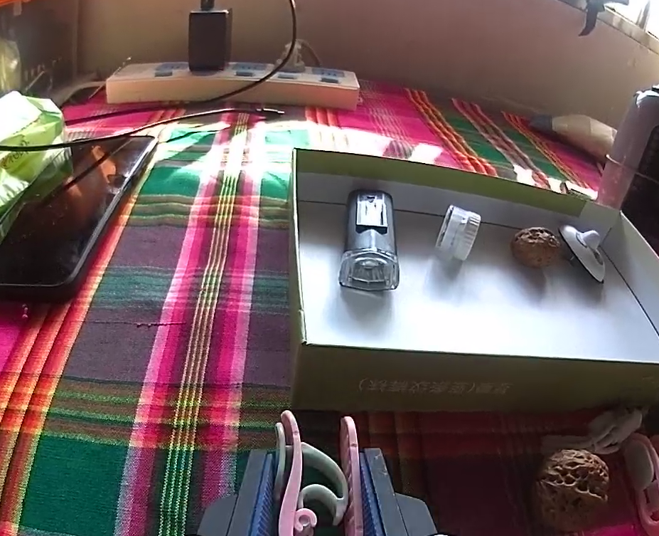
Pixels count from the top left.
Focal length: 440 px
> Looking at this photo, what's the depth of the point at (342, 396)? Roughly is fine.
147 millimeters
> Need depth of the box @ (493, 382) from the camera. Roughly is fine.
147 millimeters
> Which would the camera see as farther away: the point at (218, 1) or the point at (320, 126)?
the point at (218, 1)
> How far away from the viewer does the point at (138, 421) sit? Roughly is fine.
139 millimeters
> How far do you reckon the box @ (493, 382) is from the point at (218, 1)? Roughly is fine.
550 millimeters
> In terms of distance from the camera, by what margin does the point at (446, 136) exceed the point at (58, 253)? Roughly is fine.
223 millimeters
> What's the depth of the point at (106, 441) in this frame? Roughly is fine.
130 millimeters
